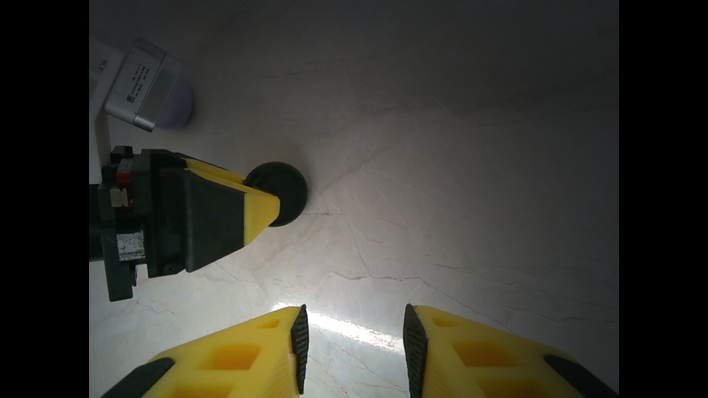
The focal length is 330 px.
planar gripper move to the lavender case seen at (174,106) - left: 16 cm; up: 2 cm
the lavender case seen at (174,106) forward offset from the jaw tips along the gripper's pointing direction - 22 cm
